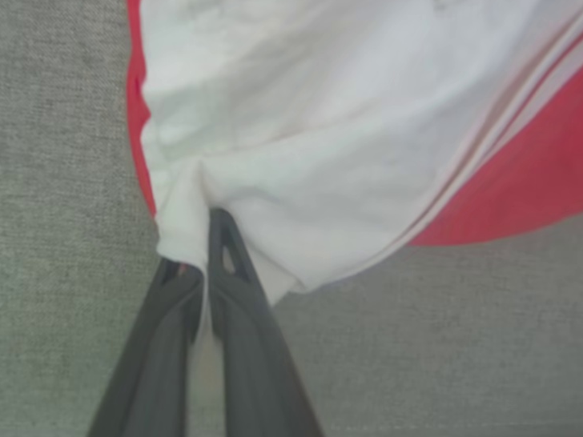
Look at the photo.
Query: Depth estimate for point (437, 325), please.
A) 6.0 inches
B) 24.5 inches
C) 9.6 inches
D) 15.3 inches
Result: A)
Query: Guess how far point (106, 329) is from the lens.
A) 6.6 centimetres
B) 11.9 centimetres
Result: B)
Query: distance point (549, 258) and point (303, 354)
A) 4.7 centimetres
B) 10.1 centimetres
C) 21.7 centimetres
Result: B)
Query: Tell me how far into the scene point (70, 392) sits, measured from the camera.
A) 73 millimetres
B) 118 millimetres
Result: B)
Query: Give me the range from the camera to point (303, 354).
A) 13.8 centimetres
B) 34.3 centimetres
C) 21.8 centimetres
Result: A)
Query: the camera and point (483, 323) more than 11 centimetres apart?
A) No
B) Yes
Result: B)
